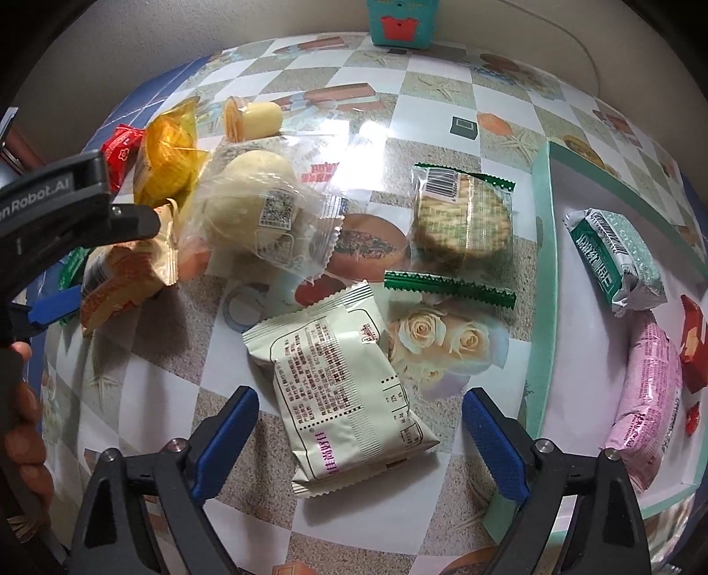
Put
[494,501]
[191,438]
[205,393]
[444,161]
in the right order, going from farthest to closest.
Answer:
1. [444,161]
2. [205,393]
3. [494,501]
4. [191,438]

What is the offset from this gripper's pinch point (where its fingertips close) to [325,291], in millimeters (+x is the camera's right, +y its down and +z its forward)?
(-17, -46, 2)

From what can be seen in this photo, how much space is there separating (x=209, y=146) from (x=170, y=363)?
0.565ft

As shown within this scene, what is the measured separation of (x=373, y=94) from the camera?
6.76 inches

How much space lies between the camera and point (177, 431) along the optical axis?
11.6 cm

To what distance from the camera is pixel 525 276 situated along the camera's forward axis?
0.418 feet

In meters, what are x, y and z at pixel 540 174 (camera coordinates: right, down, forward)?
(0.112, -0.085, 0.125)

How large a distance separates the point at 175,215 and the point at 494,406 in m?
0.192

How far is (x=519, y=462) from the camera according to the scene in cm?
6.1

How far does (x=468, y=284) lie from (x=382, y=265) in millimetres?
43

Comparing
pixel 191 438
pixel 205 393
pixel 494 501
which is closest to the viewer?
pixel 191 438

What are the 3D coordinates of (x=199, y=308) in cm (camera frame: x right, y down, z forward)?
(-8.9, -0.2, 13.3)

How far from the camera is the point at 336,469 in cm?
9.2

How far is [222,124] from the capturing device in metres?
0.175

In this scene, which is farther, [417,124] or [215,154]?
[417,124]

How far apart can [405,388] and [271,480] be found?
0.080m

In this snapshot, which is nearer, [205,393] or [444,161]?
[205,393]

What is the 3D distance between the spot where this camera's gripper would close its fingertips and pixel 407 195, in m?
0.107

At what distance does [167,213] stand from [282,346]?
0.361 ft

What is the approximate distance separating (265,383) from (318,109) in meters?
0.201

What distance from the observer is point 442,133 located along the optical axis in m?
0.156

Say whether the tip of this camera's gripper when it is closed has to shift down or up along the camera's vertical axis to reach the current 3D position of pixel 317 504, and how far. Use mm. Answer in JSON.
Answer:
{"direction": "down", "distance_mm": 56}

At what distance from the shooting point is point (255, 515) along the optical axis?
0.103 m

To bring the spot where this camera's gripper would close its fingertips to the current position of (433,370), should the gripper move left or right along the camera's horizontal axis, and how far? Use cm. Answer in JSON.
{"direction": "right", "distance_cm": 3.3}

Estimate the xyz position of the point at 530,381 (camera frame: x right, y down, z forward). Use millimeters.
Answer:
(81, 33, 108)

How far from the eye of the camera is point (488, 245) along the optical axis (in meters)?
0.112

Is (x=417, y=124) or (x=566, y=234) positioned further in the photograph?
(x=417, y=124)
